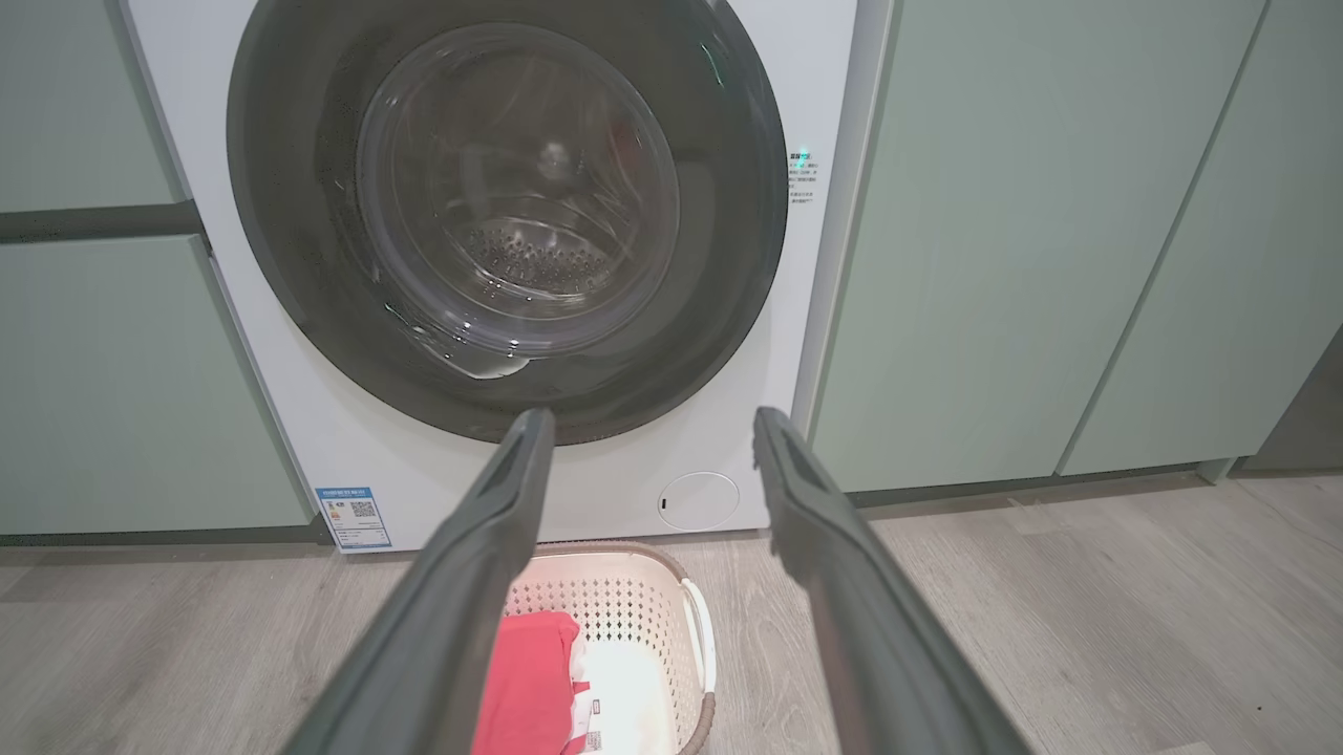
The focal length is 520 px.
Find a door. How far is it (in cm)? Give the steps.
Location: (316, 211)
Opposite edges: (242, 222), (785, 222)
Span in pixels = 785 − 242 = 543 px
True span ≈ 48.0 cm
Depth = focal length × true span / span in pixels = 520 × 48.0 / 543 = 46.0 cm
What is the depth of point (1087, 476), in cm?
82.8
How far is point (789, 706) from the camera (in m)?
0.562
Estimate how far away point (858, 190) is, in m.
0.523
